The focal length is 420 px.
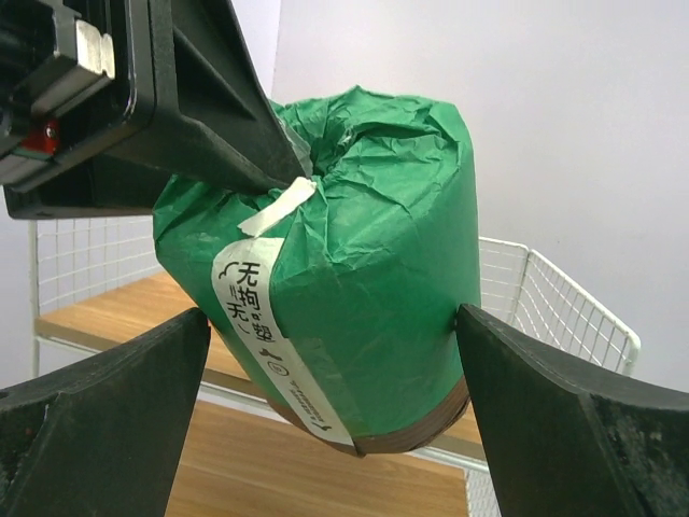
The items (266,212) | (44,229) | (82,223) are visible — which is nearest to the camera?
(266,212)

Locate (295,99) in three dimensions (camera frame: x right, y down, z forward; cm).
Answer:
(-7.7, -23.9, 62.4)

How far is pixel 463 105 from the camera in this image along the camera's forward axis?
0.546m

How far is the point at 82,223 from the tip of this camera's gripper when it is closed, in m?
0.196

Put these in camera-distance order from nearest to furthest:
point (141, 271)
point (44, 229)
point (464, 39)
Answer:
point (44, 229), point (141, 271), point (464, 39)

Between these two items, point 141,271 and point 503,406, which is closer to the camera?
point 503,406

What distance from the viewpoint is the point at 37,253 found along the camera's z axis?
0.230 m

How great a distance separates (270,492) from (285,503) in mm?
16

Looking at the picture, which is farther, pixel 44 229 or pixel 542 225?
pixel 542 225

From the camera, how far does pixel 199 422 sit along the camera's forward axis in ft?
1.396

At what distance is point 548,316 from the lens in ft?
0.935

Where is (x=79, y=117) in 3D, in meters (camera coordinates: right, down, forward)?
(-0.057, -0.031, 0.089)

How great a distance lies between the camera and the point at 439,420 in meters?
0.164

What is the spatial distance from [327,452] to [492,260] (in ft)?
0.796

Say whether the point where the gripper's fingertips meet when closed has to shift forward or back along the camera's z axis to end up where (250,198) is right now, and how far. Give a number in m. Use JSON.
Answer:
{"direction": "back", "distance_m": 0.024}

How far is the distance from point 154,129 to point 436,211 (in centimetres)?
6.7

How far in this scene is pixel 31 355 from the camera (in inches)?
9.57

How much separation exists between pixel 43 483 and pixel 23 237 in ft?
1.421

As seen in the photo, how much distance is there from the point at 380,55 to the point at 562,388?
1.903 feet

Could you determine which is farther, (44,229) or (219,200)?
(44,229)

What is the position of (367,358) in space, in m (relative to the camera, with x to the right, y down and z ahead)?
(0.006, 0.028, 0.122)

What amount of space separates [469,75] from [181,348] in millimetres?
527

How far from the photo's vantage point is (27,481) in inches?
2.56

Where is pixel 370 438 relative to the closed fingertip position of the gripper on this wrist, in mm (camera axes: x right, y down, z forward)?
(15, 46, 6)

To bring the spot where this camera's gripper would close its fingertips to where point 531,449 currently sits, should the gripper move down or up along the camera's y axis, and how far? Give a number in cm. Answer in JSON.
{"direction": "down", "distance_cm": 2.0}

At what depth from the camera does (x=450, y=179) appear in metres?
0.108

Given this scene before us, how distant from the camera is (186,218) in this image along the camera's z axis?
12.4 cm
